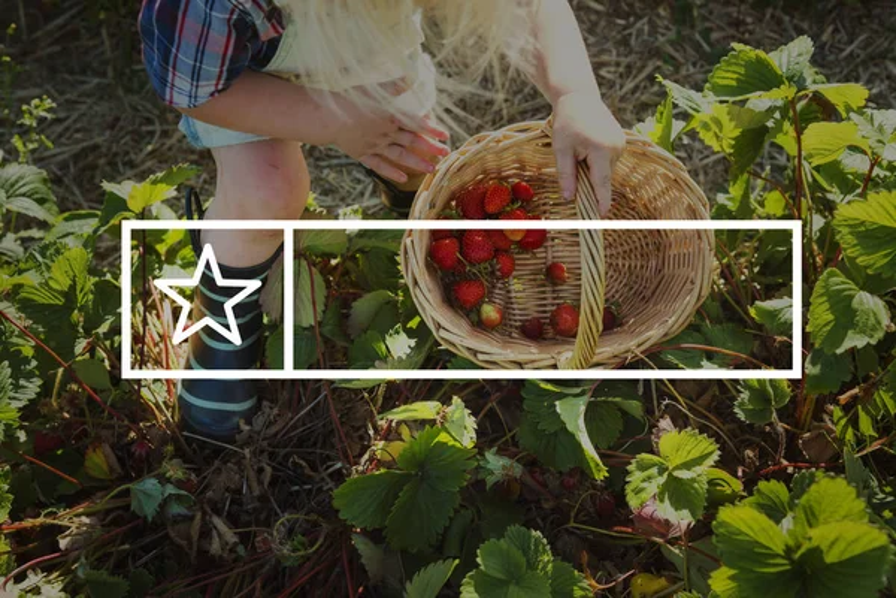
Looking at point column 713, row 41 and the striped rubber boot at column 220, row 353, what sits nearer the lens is the striped rubber boot at column 220, row 353.
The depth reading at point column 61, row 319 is 1.28 m.
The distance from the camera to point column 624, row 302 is 1.38 m.
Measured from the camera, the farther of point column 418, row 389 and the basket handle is point column 418, row 389.
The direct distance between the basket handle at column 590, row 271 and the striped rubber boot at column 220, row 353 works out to 0.38 m.
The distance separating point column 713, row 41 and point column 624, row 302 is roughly 0.46 m.
